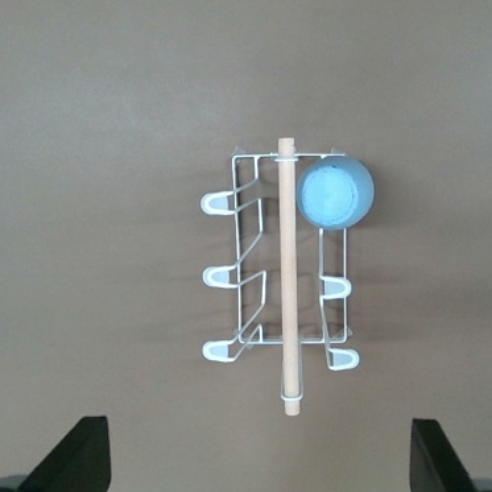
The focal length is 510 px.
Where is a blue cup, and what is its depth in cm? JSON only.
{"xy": [335, 190], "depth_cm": 44.5}
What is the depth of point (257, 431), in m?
0.670
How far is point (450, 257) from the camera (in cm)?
61.9
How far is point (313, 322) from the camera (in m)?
0.640
